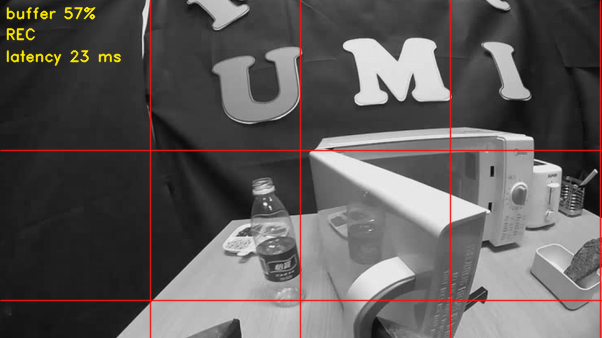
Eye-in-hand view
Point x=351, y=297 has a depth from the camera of 12.1cm.
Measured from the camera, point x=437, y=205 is 11.5cm away.
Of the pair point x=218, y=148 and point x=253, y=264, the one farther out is point x=218, y=148.
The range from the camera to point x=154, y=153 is 80.7cm.
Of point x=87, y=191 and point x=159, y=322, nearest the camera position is point x=159, y=322.
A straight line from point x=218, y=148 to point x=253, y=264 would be 49.6cm long.
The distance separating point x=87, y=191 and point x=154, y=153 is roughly 28.2cm.
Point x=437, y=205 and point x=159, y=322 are 45.0cm apart.
